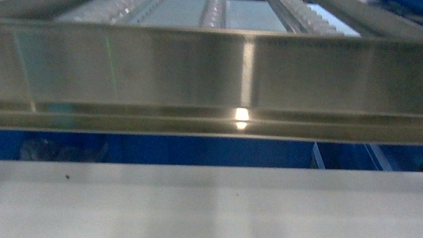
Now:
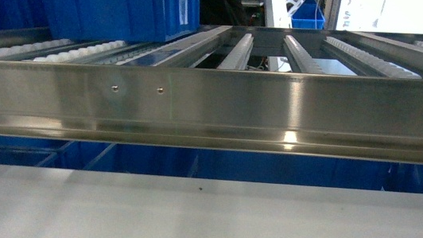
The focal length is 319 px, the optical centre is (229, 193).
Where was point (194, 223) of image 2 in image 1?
[47, 225]
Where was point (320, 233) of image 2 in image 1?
[203, 229]
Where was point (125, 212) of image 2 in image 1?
out of view
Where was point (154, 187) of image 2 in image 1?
[5, 178]
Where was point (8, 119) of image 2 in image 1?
out of view
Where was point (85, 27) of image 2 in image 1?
out of view
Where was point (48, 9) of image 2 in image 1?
out of view
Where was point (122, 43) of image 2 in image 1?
out of view
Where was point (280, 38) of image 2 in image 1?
out of view
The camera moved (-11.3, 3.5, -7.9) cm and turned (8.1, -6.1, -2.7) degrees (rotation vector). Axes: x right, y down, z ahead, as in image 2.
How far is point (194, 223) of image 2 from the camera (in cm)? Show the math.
In image 1: (47, 225)
Lens distortion: small
Corrected for the turn = (47, 225) rotated by (-8.1, 6.1, 2.7) degrees = (84, 261)
Disparity in x = 84 - 194 = -110 px
Pixels from centre = 84 - 229 = -145 px
Depth = (focal length × move right - pixels from centre × move ahead) / disparity = (319 × (-11.3) - (-145) × (-7.9)) / (-110) = (-3604.7 - 1145.5) / (-110) = -4750.2 / (-110) = 43.2 cm
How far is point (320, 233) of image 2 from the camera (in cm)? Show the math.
In image 1: (203, 229)
Lens distortion: small
Corrected for the turn = (203, 229) rotated by (-8.1, 6.1, 2.7) degrees = (234, 275)
Disparity in x = 234 - 320 = -86 px
Pixels from centre = 234 - 229 = 5 px
Depth = (focal length × move right - pixels from centre × move ahead) / disparity = (319 × (-11.3) - 5 × (-7.9)) / (-86) = (-3604.7 - (-39.5)) / (-86) = -3565.2 / (-86) = 41.5 cm
